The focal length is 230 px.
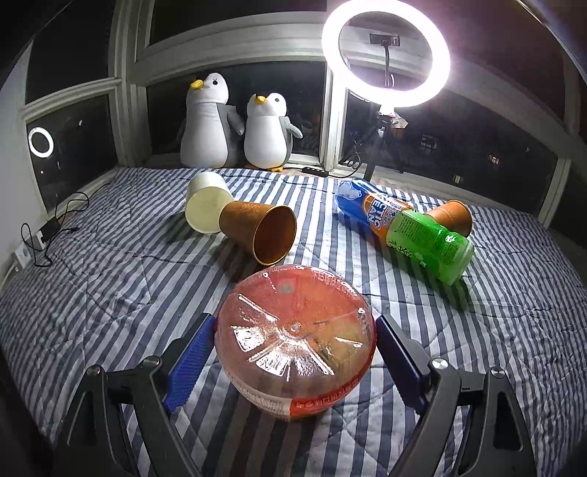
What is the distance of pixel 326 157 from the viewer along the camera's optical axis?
58.6 centimetres

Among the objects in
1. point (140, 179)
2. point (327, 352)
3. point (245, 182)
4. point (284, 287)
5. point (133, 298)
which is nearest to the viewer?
point (327, 352)

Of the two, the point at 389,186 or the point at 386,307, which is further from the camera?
the point at 389,186

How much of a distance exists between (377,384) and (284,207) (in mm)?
214

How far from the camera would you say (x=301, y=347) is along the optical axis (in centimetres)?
9.4

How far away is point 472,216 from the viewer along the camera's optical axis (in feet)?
1.35

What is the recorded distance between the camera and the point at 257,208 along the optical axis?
0.26 metres

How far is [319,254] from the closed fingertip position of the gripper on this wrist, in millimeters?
178

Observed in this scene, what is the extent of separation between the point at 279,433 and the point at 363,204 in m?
0.30

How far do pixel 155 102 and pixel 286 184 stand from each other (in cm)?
65.8

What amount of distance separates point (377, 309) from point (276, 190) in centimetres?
31.8

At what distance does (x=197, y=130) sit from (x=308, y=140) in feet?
1.04

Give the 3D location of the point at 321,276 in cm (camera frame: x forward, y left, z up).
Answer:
(12.8, -1.6, -1.3)

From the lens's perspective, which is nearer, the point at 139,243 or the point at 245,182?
the point at 139,243

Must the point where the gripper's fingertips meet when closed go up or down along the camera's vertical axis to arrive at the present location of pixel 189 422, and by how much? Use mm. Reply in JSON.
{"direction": "down", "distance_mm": 99}

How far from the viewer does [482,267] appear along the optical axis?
0.943 ft

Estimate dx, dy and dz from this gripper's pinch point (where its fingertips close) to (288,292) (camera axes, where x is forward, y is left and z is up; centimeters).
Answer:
(-1.2, 0.4, 1.6)

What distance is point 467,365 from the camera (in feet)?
0.55

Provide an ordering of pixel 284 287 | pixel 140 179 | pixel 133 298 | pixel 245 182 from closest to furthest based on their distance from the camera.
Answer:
1. pixel 284 287
2. pixel 133 298
3. pixel 245 182
4. pixel 140 179

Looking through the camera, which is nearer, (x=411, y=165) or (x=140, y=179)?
(x=140, y=179)

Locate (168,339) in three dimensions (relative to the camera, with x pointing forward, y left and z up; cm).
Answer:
(18.9, 12.5, -8.4)

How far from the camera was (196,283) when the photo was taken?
250 mm

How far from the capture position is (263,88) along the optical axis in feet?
1.71

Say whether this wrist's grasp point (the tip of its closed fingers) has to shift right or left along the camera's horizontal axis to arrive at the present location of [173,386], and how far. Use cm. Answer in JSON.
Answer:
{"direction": "left", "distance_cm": 4.6}

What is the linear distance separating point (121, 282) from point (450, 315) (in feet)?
1.39

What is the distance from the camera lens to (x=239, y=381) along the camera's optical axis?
0.08m

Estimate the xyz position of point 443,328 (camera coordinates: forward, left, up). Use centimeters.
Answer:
(20.7, -17.0, -8.4)
